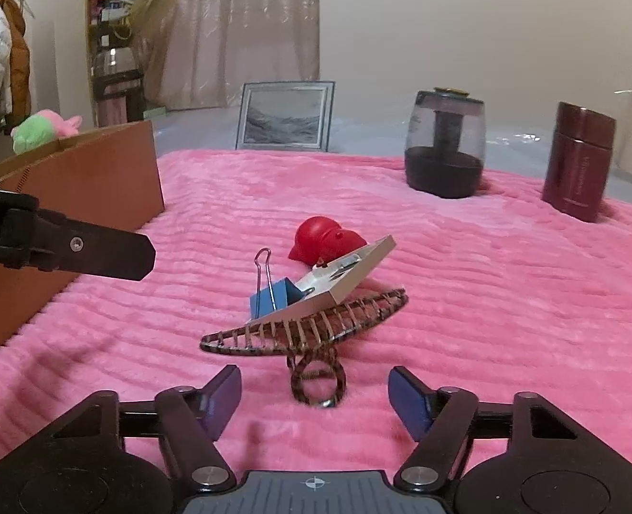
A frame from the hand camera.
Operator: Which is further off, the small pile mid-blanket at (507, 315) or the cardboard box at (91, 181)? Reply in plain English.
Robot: Seen from the camera, of the small pile mid-blanket at (507, 315) and the cardboard box at (91, 181) the further one is the cardboard box.
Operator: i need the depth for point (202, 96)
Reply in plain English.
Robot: Along the camera's viewing axis, point (202, 96) is 2031 mm out.
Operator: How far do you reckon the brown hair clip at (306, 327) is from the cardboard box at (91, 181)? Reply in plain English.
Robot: Straight-line distance, the brown hair clip at (306, 327) to the cardboard box at (91, 181): 289 mm.
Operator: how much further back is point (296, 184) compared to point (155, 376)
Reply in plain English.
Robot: The additional distance from the camera to point (296, 184), beyond point (155, 376), is 303 mm.
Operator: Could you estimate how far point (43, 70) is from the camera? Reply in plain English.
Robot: Point (43, 70) lies at roughly 1281 mm from the camera.
